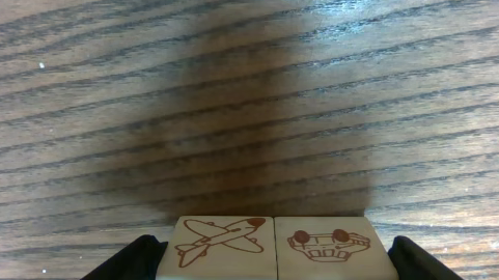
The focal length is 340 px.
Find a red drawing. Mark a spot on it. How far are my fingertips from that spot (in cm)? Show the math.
Where the fingertips would meet: pixel (262, 256), depth ≈ 9.5 cm
Red drawing: pixel (325, 248), depth ≈ 9.1 cm
Forward = object depth - fingertip depth = 9.1 - 9.5 = -0.4 cm
Right of the fingertips ≈ 1.7 cm
Down from the fingertips ≈ -0.4 cm
Total distance = √(forward² + right² + down²) = √((-0.4)² + 1.7² + (-0.4)²) = 1.8 cm
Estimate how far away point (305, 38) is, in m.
0.095
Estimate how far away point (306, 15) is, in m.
0.093
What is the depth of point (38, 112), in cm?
10.0
